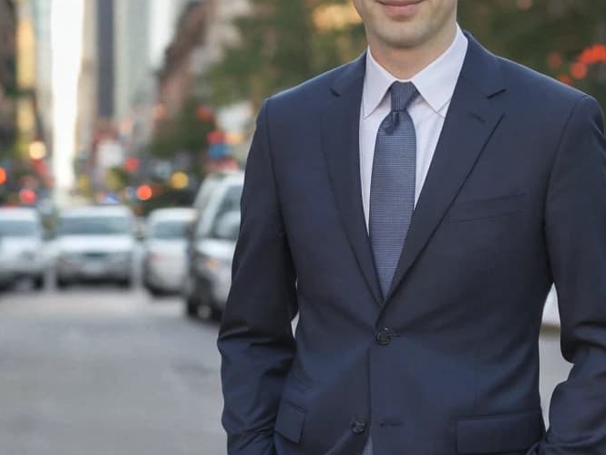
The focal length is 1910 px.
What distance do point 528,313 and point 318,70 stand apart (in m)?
32.2

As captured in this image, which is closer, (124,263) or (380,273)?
(380,273)

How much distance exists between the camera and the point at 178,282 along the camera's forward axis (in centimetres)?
3412

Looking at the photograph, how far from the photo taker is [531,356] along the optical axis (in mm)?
3220

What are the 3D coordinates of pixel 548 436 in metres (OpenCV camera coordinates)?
(0.41, 0.35, 3.16)

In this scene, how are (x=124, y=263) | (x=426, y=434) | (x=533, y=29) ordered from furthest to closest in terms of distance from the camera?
(x=124, y=263) > (x=533, y=29) > (x=426, y=434)

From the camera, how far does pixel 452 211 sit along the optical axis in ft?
10.4

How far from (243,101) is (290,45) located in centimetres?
1834

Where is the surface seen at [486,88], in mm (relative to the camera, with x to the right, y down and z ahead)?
(315, -238, 3280)

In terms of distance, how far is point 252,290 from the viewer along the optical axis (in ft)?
11.3

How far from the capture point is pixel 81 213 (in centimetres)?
4243

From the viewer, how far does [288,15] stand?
120ft

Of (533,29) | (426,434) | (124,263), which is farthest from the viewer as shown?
(124,263)

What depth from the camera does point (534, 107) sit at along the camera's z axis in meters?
3.26

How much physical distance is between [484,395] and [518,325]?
0.14 metres

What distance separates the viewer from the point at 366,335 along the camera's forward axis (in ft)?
10.4

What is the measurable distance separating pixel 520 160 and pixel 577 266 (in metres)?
0.20

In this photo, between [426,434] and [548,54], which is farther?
[548,54]

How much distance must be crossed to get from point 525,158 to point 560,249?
16cm

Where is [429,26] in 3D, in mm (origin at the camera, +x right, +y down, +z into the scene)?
(218, -346, 3288)

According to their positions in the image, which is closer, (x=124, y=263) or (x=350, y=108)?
(x=350, y=108)

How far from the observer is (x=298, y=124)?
11.1 ft

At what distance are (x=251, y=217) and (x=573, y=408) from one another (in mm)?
683
